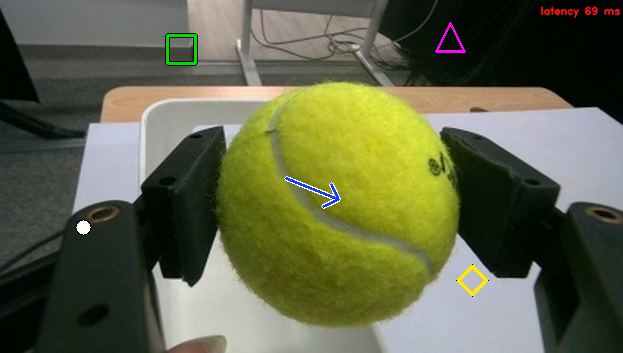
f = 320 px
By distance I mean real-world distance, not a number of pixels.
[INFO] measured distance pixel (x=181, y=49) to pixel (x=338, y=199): 72.5in
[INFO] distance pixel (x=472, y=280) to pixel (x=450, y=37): 69.1in
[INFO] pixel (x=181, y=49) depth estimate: 64.5in
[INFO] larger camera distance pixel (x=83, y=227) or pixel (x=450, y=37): Pixel (x=450, y=37)
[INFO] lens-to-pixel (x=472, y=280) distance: 10.8in
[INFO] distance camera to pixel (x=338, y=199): 2.3in
